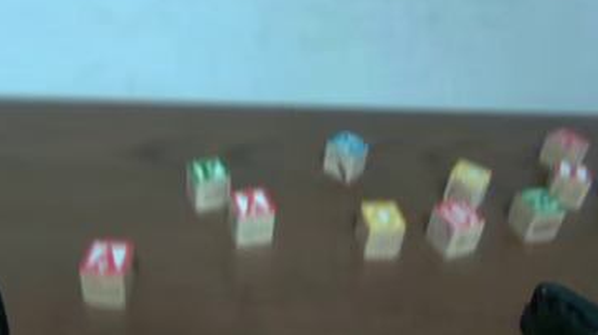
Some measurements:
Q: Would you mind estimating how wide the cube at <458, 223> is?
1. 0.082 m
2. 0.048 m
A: 2
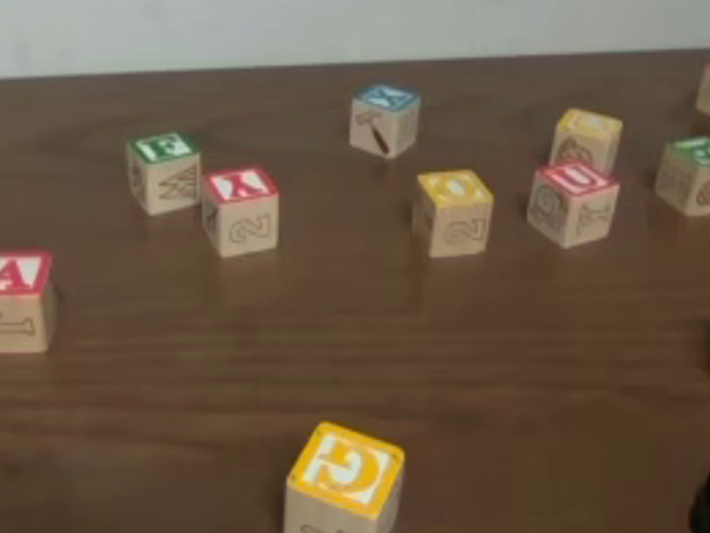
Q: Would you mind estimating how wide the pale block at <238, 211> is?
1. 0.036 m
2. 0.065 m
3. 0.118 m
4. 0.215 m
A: 1
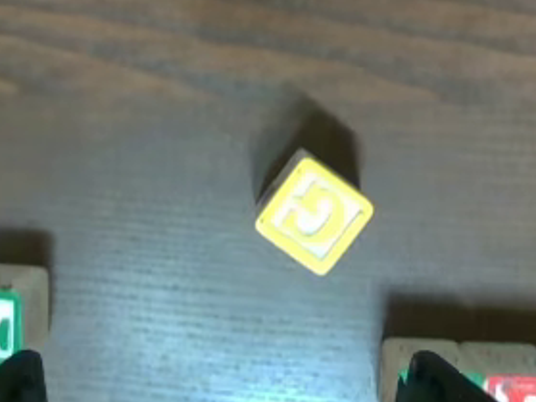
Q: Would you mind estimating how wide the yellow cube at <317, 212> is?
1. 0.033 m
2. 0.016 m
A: 1
